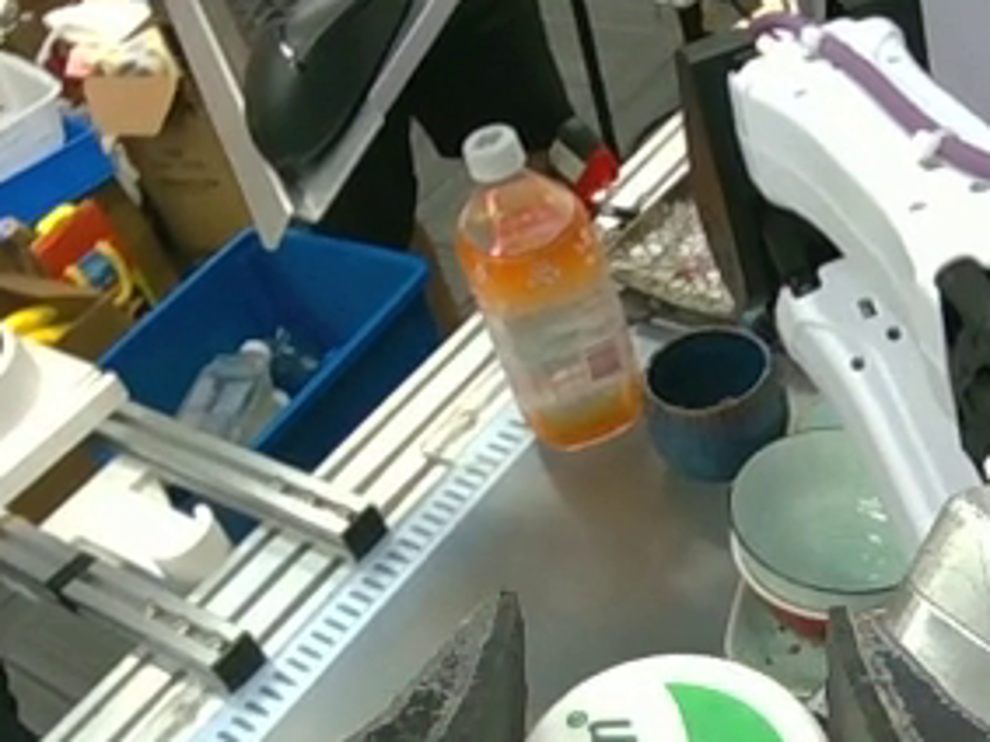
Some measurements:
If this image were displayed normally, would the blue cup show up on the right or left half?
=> Right
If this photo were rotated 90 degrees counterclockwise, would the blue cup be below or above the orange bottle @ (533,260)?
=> Above
